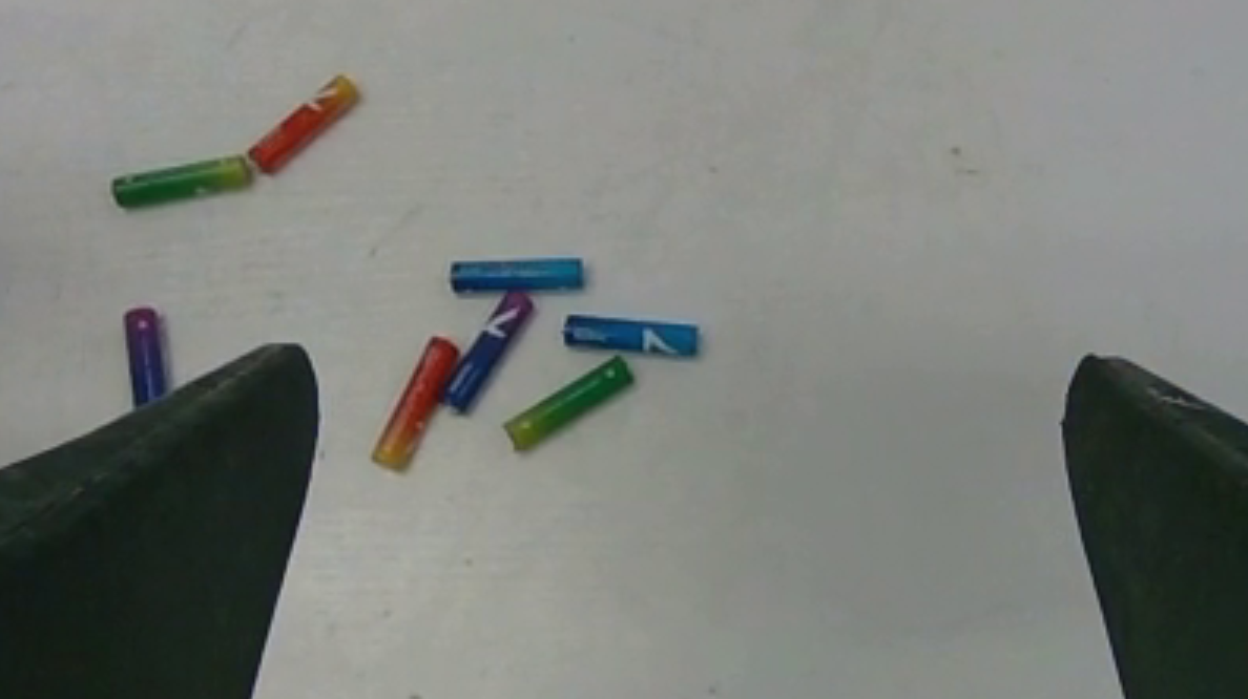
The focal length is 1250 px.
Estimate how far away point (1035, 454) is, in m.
0.400
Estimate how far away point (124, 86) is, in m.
0.433
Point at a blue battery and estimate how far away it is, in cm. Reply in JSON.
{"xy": [635, 335], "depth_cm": 40.0}
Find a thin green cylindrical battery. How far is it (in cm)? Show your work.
Position in the image: (584, 395)
Edges: (512, 438), (628, 367)
Apparent span = sqrt((628 - 512)^2 + (438 - 367)^2) = 136 px
Real span ≈ 4.2 cm
Distance from the camera = focal length * real span / apparent span = 1250 * 4.2 / 136 = 38.6 cm
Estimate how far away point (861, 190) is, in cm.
43.5
